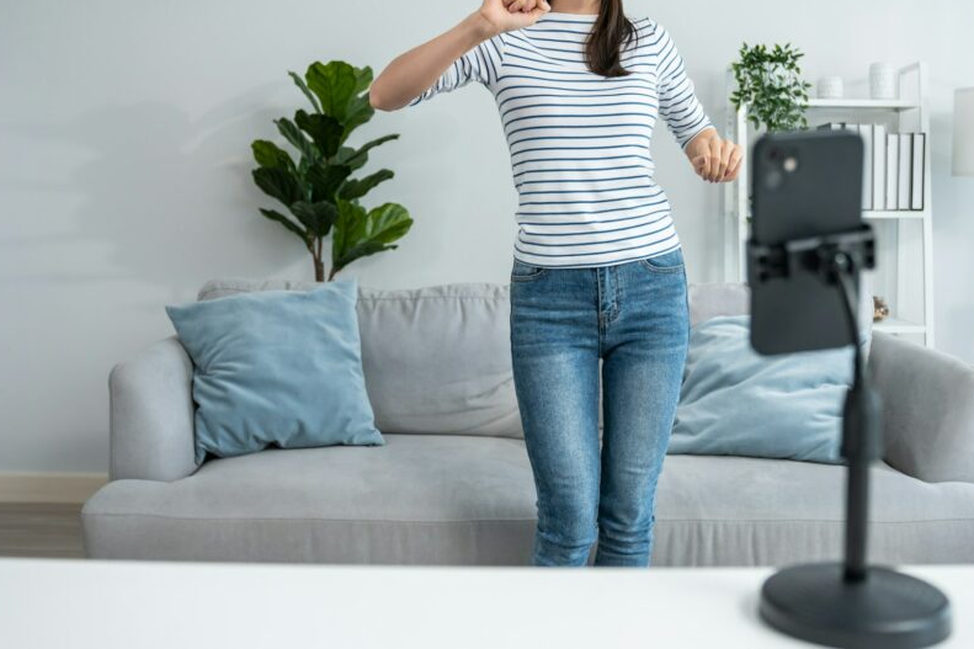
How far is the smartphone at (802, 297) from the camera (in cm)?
77.9
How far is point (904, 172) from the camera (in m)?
3.36
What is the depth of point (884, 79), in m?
3.43
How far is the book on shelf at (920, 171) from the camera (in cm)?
335.2
